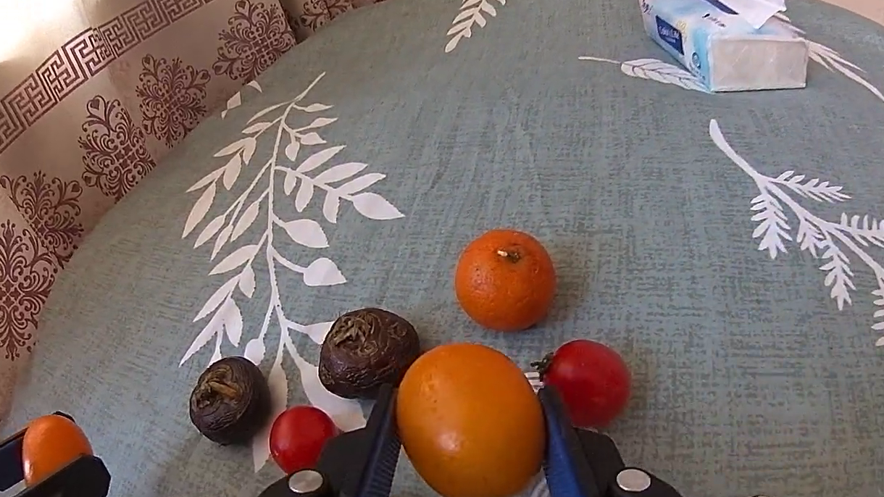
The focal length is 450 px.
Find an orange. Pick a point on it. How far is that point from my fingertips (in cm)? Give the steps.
Where the fingertips would meet: pixel (468, 409), depth ≈ 12.9 cm
Orange: pixel (472, 431), depth ≈ 9.9 cm
Forward = object depth − fingertip depth = 9.9 − 12.9 = -3.0 cm
Right of the fingertips ≈ 0.1 cm
Down from the fingertips ≈ -0.3 cm
Total distance = √(forward² + right² + down²) = √((-3.0)² + 0.1² + (-0.3)²) = 3.0 cm
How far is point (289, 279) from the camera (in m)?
0.227
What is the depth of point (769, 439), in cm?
12.1
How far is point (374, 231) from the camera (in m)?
0.234
